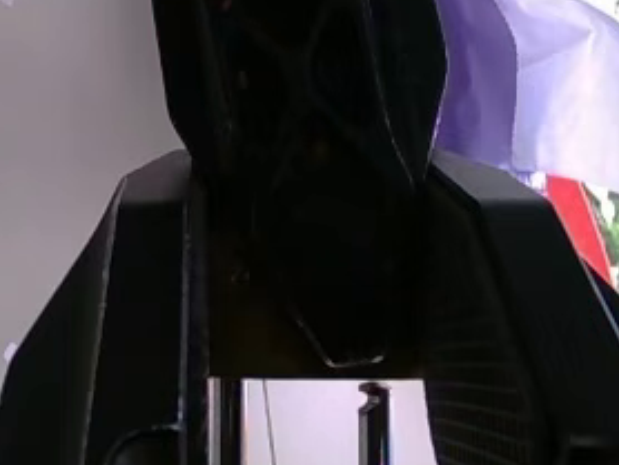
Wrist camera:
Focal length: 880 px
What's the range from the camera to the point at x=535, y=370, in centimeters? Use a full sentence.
The point at x=535, y=370 is at a depth of 6.7 cm.
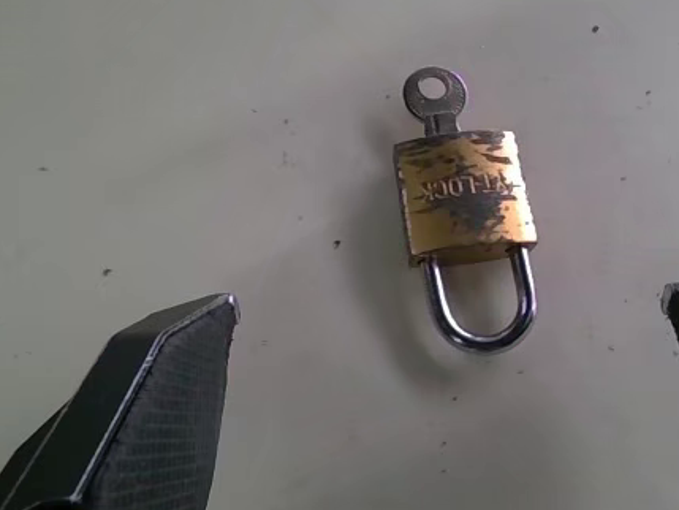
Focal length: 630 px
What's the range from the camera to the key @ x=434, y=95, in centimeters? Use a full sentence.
The key @ x=434, y=95 is at a depth of 13.0 cm.
